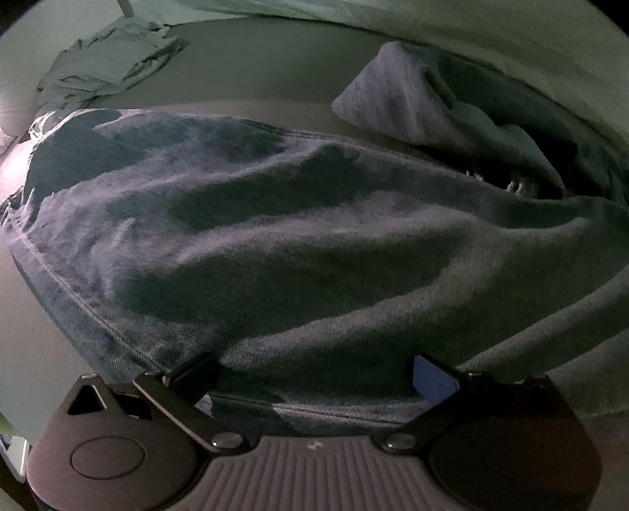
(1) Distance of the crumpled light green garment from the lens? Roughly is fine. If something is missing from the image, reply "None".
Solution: 27cm.
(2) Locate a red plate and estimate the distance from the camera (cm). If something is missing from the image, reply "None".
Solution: None
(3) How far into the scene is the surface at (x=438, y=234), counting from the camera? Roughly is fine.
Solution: 14cm.
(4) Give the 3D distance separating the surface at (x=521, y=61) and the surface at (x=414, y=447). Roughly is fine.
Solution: 53cm.
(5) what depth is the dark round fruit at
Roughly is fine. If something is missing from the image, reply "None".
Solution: None
